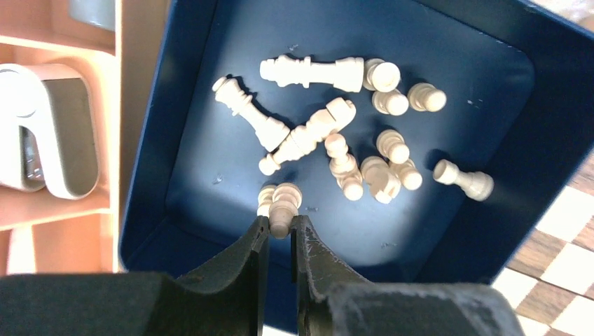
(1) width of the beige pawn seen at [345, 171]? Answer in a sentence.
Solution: A grasp on the beige pawn seen at [345, 171] requires a jaw opening of about 0.6 inches.
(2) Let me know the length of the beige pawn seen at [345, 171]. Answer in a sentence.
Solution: At its longest, the beige pawn seen at [345, 171] measures roughly 1.5 inches.
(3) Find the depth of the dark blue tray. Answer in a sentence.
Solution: By my estimate, the dark blue tray is 6.6 inches from the camera.
